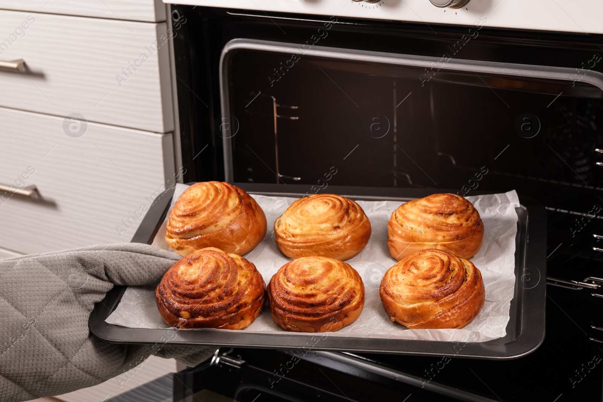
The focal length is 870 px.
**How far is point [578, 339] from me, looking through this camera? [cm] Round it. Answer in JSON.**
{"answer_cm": 88}

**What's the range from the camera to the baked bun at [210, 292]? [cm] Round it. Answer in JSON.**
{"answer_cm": 80}

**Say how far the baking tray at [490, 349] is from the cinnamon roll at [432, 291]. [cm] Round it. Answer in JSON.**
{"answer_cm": 9}

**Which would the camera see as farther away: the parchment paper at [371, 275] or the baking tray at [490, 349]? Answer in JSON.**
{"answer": "parchment paper"}

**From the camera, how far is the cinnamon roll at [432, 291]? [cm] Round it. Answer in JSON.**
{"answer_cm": 79}

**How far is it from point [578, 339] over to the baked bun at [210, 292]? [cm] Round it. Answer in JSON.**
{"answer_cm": 38}

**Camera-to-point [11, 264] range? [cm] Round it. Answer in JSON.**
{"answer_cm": 78}

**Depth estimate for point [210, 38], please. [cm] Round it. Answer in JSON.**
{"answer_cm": 97}

